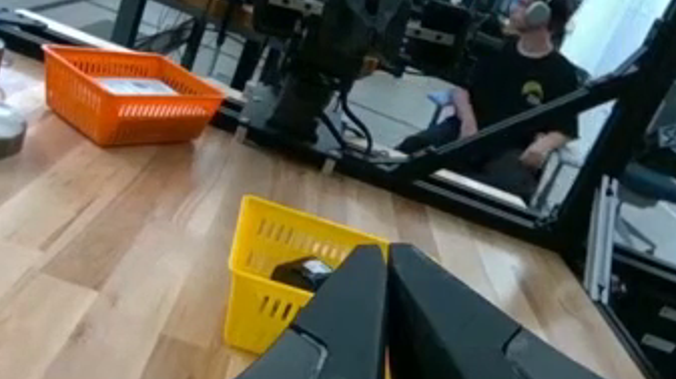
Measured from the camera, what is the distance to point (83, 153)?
1.882ft

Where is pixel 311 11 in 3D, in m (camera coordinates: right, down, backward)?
(-0.028, -0.192, -0.691)

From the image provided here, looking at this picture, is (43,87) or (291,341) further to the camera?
(43,87)

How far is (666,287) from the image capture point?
0.861 metres

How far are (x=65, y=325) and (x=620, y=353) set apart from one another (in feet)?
1.670

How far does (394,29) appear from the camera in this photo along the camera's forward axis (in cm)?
59.9

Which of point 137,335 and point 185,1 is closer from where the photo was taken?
point 137,335

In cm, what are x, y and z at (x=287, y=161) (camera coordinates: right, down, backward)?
(-5.9, -3.3, -76.4)

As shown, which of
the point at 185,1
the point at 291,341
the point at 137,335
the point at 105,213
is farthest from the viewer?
the point at 185,1

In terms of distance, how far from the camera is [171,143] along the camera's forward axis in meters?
0.671

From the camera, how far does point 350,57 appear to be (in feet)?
2.304

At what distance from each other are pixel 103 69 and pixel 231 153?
16.0 cm

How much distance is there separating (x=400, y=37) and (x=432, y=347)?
54.5cm

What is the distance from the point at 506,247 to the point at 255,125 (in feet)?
1.099

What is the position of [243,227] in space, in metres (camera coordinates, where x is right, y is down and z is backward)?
(-0.066, 0.026, -0.459)

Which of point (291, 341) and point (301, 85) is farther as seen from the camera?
point (301, 85)

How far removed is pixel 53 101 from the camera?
630 mm

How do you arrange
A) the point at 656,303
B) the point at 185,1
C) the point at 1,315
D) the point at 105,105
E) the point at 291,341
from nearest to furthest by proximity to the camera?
1. the point at 291,341
2. the point at 1,315
3. the point at 105,105
4. the point at 656,303
5. the point at 185,1

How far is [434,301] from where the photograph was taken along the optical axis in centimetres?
8.2

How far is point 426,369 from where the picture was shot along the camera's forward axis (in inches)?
3.06

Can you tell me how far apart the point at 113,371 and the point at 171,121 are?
1.111ft

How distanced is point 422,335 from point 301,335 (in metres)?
0.015

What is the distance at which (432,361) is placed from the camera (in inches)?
2.97
